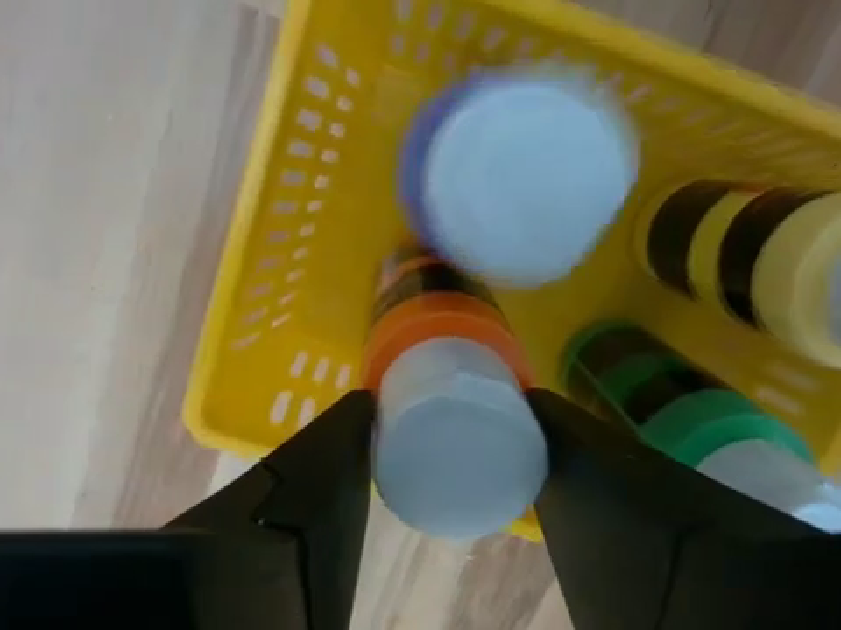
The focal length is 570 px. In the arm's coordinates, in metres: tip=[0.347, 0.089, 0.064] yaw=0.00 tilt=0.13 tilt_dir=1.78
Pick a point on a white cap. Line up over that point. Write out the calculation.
White cap: pixel (459, 455)
Spot straight below the gripper: (455, 419)
Gap right in the image ≈ -0.001 m
Gap up in the image ≈ 0.004 m
Image right, in the arm's axes = (cos(yaw), sin(yaw)) = (cos(0.00), sin(0.00)) = (1.000, 0.000)
Image up, in the arm's axes = (-sin(yaw), cos(yaw)) = (0.000, 1.000)
Move = gap right × image right + gap up × image up = -0.001 × (1.000, 0.000) + 0.004 × (0.000, 1.000) = (-0.001, 0.004) m
Target = tip + move = (0.347, 0.089) + (-0.001, 0.004) = (0.346, 0.093) m
Distance to move = √((-0.001)² + 0.004²) = 0.004 m
Lined up before moving (within 0.02 m)? 0.004 < 0.02, so yes
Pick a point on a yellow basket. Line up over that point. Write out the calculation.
Yellow basket: pixel (370, 55)
Spot straight below the gripper: (455, 419)
Gap right in the image ≈ -0.021 m
Gap up in the image ≈ 0.079 m
Image right, in the arm's axes = (cos(yaw), sin(yaw)) = (cos(0.00), sin(0.00)) = (1.000, 0.000)
Image up, in the arm's axes = (-sin(yaw), cos(yaw)) = (0.000, 1.000)
Move = gap right × image right + gap up × image up = -0.021 × (1.000, 0.000) + 0.079 × (0.000, 1.000) = (-0.021, 0.079) m
Target = tip + move = (0.347, 0.089) + (-0.021, 0.079) = (0.326, 0.168) m
Distance to move = √((-0.021)² + 0.079²) = 0.082 m
Lined up before moving (within 0.02 m)? 0.082 ≥ 0.02, so no
